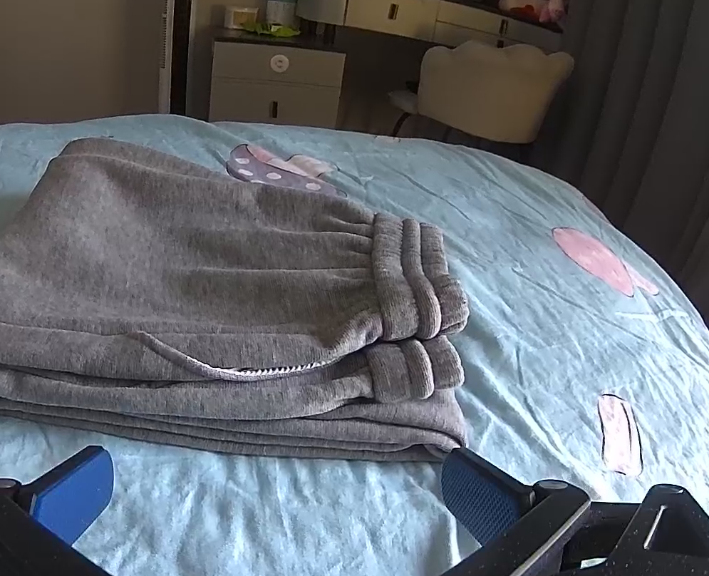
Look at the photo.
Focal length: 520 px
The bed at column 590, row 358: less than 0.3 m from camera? No.
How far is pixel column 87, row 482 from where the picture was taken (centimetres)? 10.4
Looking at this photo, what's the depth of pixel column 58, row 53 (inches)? 64.5
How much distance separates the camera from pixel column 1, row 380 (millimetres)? 230
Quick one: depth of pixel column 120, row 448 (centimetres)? 25.2
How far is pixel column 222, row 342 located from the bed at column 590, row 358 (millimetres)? 297
